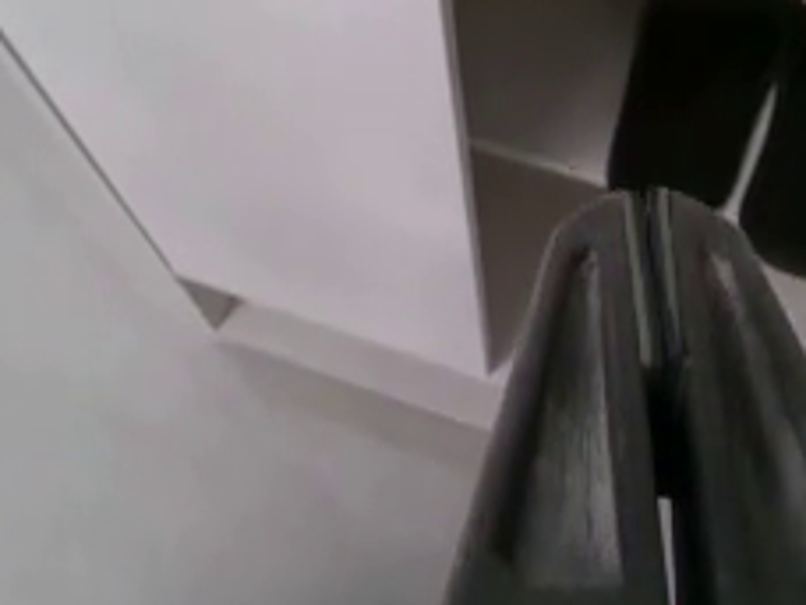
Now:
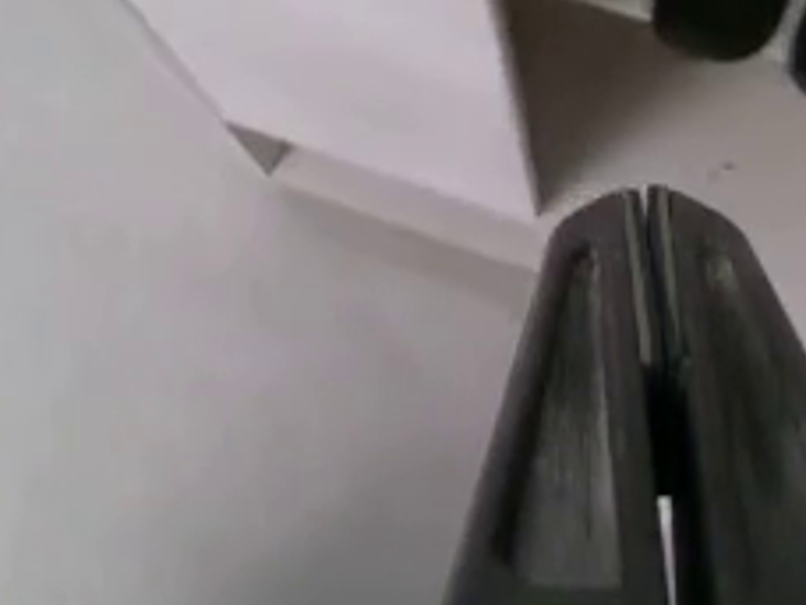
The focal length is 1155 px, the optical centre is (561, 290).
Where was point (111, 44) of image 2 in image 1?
[61, 198]
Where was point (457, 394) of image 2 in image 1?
[402, 554]
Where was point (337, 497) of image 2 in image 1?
out of view
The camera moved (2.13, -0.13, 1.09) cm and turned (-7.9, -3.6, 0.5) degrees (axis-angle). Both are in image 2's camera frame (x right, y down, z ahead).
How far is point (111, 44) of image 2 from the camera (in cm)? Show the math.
Same point in image 1: (61, 198)
Lens distortion: small
Without the rotation = (61, 198) rotated by (7.9, 3.6, -0.5) degrees = (135, 43)
Disparity in x = 135 - 111 = 24 px
Pixels from centre = 135 - 561 = -426 px
Depth = (focal length · move right - pixels from centre · move ahead) / disparity = (1155 · 2.13 - (-426) · 1.09) / 24 = (2460.15 - (-464.34)) / 24 = 2924.49 / 24 = 121.9 cm
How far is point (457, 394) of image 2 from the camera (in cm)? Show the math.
Same point in image 1: (402, 554)
Lens distortion: small
Without the rotation = (402, 554) rotated by (7.9, 3.6, -0.5) degrees = (480, 390)
Disparity in x = 480 - 457 = 23 px
Pixels from centre = 480 - 561 = -81 px
Depth = (focal length · move right - pixels from centre · move ahead) / disparity = (1155 · 2.13 - (-81) · 1.09) / 23 = (2460.15 - (-88.29)) / 23 = 2548.44 / 23 = 110.8 cm
